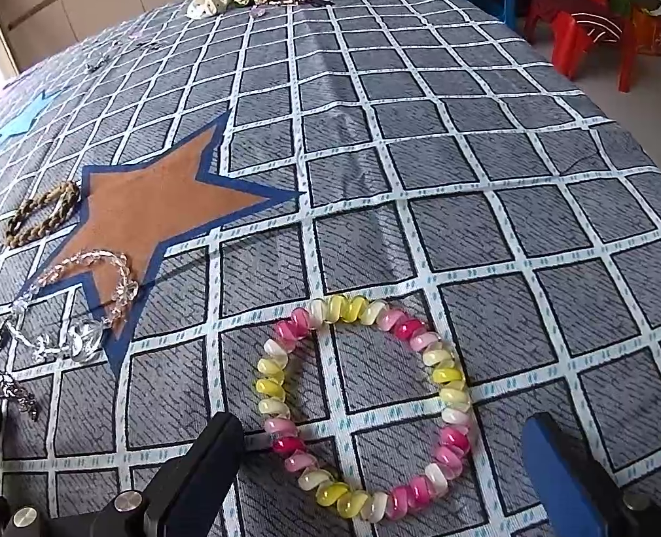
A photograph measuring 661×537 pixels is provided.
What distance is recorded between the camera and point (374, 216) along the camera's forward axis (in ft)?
0.533

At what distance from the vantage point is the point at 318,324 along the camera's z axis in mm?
131

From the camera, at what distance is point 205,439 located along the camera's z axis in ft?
0.314

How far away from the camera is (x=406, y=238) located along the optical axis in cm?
15.3

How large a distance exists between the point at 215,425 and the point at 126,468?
1.92 inches

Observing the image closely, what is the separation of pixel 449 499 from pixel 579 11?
1605 millimetres

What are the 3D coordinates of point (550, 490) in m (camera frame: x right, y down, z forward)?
(0.053, 0.054, 0.076)

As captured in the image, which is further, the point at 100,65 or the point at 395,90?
the point at 100,65

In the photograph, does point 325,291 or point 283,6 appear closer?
point 325,291

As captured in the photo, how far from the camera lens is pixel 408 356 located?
0.414 ft

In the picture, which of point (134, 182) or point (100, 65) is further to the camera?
point (100, 65)

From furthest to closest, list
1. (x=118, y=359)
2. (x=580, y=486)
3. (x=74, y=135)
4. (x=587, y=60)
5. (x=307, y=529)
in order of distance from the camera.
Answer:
1. (x=587, y=60)
2. (x=74, y=135)
3. (x=118, y=359)
4. (x=307, y=529)
5. (x=580, y=486)

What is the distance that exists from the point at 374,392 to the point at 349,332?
0.075 ft

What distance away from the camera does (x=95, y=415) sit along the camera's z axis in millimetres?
126

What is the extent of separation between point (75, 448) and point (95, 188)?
0.153 meters

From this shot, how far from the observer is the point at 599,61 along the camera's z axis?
4.427 feet

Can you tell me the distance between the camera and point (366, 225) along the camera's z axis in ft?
0.523

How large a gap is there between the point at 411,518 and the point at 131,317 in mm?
128

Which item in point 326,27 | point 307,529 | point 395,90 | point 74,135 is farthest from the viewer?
point 326,27

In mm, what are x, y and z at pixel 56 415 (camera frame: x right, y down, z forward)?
(-115, 55, 130)

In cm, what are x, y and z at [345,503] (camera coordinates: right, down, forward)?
(0.3, 6.3, 9.6)

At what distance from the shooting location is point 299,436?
0.380ft

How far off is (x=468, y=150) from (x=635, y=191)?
8.7cm
